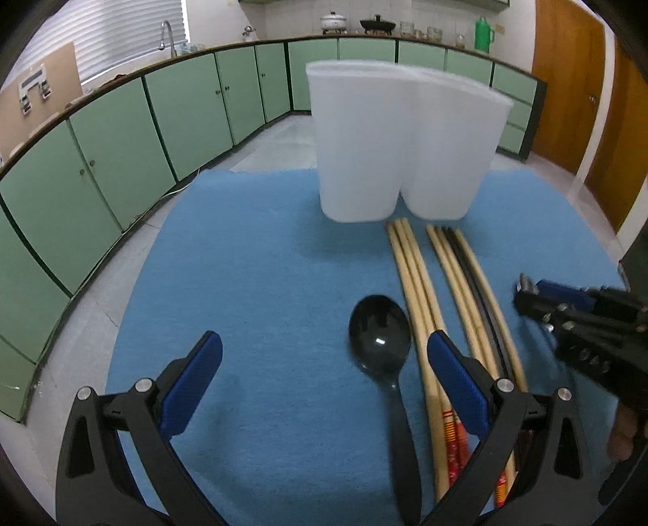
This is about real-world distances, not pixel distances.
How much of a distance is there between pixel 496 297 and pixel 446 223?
0.269 feet

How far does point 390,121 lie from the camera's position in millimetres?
129

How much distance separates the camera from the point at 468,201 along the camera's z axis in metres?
0.190

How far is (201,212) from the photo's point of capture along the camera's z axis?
232 millimetres

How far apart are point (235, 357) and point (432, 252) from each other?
160 mm

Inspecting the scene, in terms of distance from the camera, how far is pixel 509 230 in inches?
7.81

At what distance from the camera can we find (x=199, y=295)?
166 millimetres

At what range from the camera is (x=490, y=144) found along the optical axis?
138mm

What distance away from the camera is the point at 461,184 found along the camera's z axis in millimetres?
172

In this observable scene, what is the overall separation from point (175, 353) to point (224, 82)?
1.680 metres

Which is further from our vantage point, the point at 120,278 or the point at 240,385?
the point at 120,278

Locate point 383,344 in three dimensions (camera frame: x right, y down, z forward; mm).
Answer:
(30, 40, 121)

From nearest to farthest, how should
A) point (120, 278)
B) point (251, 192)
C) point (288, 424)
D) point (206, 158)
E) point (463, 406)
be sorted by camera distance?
point (463, 406)
point (288, 424)
point (251, 192)
point (120, 278)
point (206, 158)

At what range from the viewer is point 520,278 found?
15.3 cm

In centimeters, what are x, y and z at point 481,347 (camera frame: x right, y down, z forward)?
(9.7, 5.1, 12.7)

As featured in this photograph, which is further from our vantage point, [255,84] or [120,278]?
[255,84]

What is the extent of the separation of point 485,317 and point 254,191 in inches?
9.46
